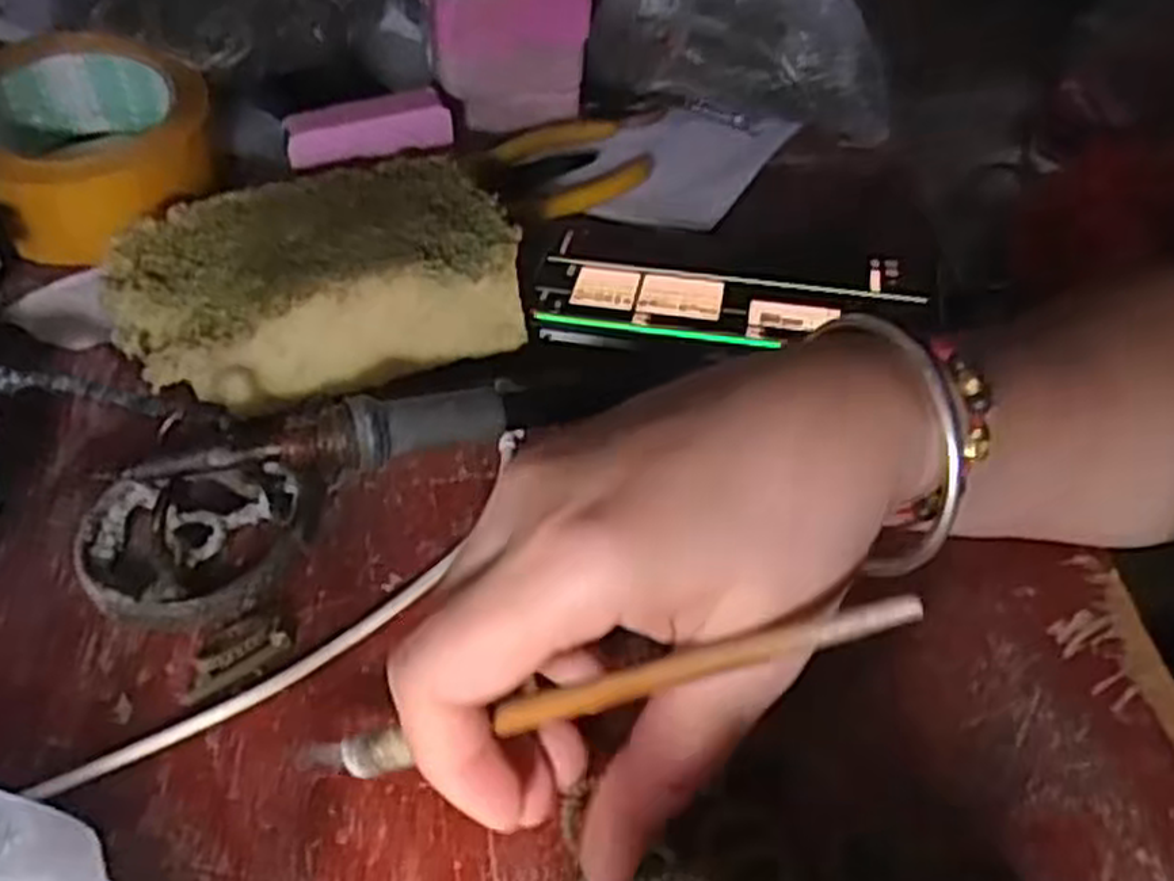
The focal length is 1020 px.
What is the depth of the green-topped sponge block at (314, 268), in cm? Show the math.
Edge pixels: (111, 329), (522, 234)
Real size across the view ≈ 15.7 cm
Apparent size = √((522 - 111)² + (329 - 234)²) = 422 px
Depth = focal length · real size / apparent size = 1020 · 15.7 / 422 = 37.9 cm
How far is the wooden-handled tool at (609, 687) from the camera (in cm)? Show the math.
Edge pixels: (304, 766), (921, 608)
Real size across the view ≈ 14.1 cm
Apparent size = √((921 - 304)² + (766 - 608)²) = 637 px
Depth = focal length · real size / apparent size = 1020 · 14.1 / 637 = 22.6 cm
